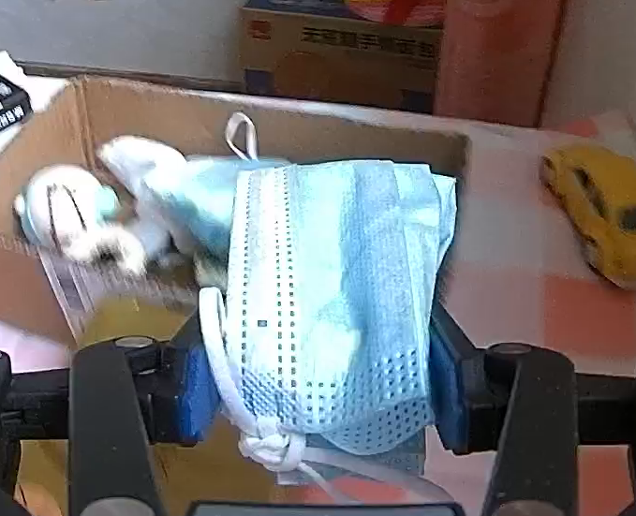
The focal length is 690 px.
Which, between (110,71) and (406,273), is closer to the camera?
(406,273)

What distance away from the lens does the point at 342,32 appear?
3.392ft

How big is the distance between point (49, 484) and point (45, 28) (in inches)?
56.51

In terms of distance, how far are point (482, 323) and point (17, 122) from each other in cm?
35.4

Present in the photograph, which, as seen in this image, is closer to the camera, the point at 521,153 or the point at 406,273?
the point at 406,273

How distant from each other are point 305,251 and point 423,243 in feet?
0.08

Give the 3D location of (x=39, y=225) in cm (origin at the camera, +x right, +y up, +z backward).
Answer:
(-13.7, 1.3, -32.7)

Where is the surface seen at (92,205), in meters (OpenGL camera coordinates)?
(-0.111, 0.024, -0.333)

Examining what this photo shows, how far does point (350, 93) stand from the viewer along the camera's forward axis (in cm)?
109.9

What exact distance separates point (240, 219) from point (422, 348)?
4.6 cm

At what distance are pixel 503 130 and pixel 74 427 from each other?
0.44 meters

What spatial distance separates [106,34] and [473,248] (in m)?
1.24

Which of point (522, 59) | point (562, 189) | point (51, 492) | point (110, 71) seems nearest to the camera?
point (51, 492)

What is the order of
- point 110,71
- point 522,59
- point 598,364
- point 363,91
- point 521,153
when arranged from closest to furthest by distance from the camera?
point 598,364 → point 521,153 → point 522,59 → point 363,91 → point 110,71

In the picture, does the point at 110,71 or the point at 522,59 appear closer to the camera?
the point at 522,59

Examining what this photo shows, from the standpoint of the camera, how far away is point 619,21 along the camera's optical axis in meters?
0.55

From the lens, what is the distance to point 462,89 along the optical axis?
34.66 inches

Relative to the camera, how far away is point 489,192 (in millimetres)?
423

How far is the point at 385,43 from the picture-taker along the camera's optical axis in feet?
3.36

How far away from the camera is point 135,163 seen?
0.37 meters

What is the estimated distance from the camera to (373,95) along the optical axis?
1092mm

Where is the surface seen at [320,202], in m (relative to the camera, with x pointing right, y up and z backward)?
(0.001, 0.011, -0.142)

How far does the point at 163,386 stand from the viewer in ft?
0.32
